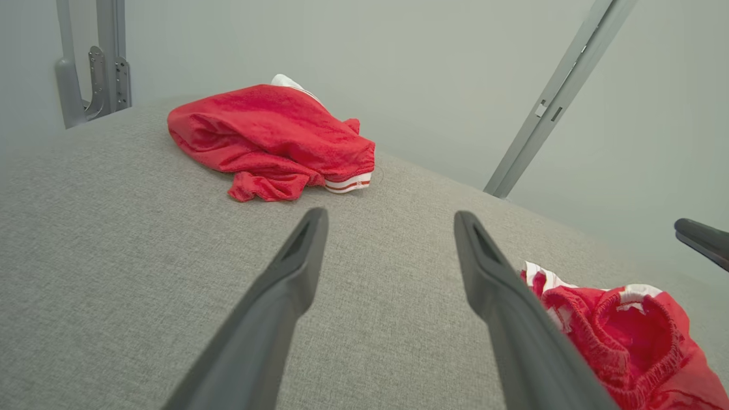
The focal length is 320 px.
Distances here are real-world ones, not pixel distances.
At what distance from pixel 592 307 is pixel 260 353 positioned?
0.30m

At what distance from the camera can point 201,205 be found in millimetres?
274

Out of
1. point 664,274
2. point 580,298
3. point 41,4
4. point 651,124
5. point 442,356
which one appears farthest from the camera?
point 651,124

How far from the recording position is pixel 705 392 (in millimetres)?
208

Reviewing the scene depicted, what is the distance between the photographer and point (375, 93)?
2.351 ft

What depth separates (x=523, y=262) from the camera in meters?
0.34

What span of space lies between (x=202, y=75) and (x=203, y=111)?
55.3 centimetres

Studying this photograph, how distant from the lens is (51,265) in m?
0.20

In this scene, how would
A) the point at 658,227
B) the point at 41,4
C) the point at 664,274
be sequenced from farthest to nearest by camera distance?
the point at 658,227 > the point at 41,4 > the point at 664,274

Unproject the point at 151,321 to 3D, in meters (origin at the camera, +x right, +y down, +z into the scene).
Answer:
(-0.128, 0.070, 0.193)

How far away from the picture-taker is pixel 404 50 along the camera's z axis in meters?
0.66

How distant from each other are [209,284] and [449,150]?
25.51 inches

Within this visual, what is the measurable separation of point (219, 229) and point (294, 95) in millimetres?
160

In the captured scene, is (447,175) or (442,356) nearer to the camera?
(442,356)

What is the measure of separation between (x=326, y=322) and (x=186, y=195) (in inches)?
6.50

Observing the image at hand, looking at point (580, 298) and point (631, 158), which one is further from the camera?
point (631, 158)

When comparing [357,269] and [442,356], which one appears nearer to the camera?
[442,356]

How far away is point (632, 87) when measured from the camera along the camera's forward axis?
0.63 meters

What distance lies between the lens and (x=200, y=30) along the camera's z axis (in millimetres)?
709

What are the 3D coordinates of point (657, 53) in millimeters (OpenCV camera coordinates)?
(595, -310, 587)

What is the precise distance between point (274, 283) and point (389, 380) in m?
0.16

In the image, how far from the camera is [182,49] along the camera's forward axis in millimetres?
738

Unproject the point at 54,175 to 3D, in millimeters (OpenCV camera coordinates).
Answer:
(-253, -24, 260)
